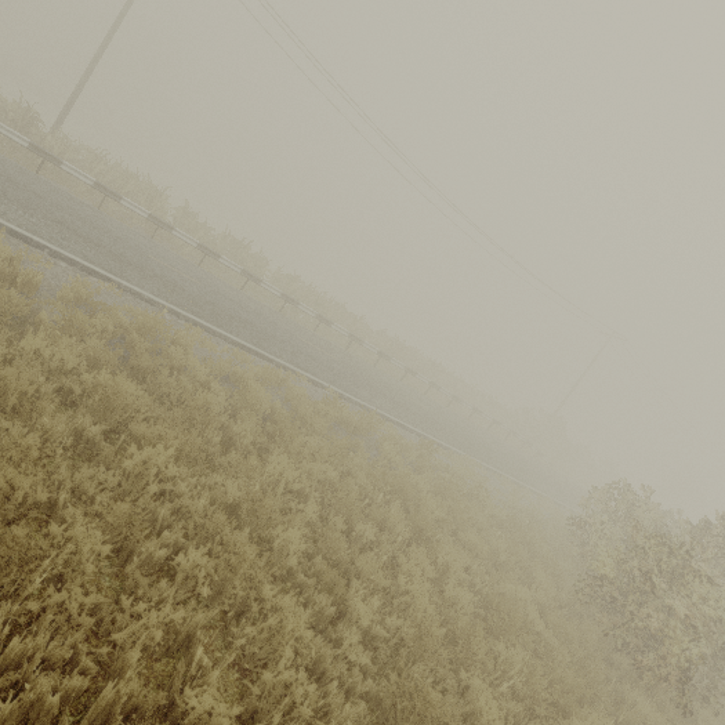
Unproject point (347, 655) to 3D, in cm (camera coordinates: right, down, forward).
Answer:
(-16, 300, 468)

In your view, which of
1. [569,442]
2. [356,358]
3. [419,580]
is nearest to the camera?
[419,580]

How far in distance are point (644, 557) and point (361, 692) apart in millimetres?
7417

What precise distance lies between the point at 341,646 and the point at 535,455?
99.0 ft

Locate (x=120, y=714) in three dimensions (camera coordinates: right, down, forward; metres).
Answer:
(-1.69, 2.45, 3.17)

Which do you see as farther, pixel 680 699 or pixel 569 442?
pixel 569 442

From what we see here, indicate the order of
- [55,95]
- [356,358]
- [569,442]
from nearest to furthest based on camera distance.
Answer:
[356,358]
[569,442]
[55,95]

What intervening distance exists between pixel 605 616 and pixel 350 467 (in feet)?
20.3

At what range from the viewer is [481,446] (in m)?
20.5

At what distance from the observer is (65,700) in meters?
3.06

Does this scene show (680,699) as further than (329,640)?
Yes

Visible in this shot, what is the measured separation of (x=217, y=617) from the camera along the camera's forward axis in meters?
4.14

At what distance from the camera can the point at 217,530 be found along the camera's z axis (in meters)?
4.96

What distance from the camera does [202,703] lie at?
10.5 ft

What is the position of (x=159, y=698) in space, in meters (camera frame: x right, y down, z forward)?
(-1.40, 2.31, 3.13)

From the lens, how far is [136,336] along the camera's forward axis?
25.5 ft

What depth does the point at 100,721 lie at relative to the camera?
3084mm

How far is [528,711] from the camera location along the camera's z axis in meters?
5.81

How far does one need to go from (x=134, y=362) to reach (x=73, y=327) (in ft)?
3.42

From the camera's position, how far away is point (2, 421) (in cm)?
446

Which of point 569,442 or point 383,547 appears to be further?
point 569,442

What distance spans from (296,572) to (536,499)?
16.2 m
